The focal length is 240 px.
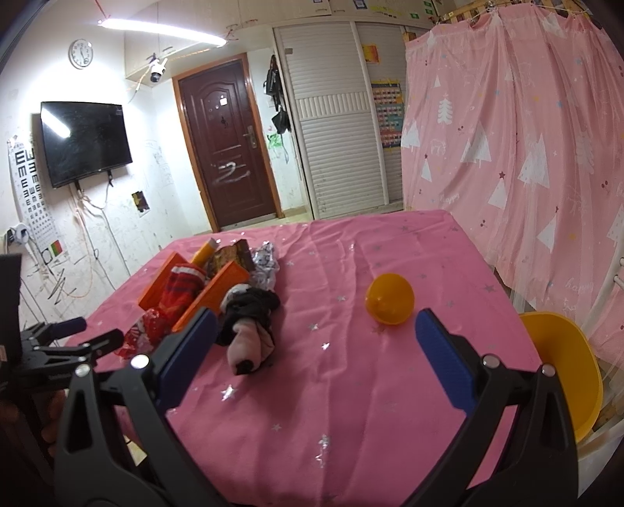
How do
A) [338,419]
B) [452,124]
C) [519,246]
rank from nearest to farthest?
[338,419] → [519,246] → [452,124]

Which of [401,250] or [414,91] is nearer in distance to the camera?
[401,250]

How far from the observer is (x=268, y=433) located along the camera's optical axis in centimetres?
11.6

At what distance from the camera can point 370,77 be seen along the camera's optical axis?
1.82m

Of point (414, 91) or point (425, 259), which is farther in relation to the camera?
point (414, 91)

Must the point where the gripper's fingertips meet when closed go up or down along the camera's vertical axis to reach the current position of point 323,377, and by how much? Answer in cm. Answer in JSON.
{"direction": "down", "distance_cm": 5.7}

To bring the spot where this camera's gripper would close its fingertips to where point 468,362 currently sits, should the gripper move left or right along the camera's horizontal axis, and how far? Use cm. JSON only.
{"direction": "right", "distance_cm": 5.3}

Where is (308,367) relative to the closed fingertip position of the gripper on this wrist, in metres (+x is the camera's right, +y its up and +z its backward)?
(-0.007, -0.053, -0.034)

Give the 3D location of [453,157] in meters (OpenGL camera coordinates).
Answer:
(0.770, 0.500, -1.126)

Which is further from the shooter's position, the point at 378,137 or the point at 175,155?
the point at 175,155

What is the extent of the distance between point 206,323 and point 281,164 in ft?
8.76

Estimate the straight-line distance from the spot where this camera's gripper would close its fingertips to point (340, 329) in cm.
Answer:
7.5

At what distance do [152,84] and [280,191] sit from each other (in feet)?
6.93

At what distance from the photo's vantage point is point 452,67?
2.974 ft

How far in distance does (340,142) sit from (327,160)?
7.85 inches

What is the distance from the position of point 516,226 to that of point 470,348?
108.5 cm

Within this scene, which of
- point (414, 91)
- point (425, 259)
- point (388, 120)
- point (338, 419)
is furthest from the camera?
point (388, 120)

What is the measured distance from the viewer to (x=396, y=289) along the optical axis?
0.18 metres

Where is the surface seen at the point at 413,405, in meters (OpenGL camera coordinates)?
(0.061, -0.100, -0.118)

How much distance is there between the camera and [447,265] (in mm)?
238

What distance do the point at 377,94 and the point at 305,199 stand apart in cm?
127.9

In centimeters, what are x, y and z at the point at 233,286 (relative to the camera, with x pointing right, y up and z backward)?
(-7.5, -3.6, -20.5)

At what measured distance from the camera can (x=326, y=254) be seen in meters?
0.32

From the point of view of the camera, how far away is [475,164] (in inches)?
38.89

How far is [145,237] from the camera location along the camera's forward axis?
5.576 ft

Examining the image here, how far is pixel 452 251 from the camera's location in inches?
10.20

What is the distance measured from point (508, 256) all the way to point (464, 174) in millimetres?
507
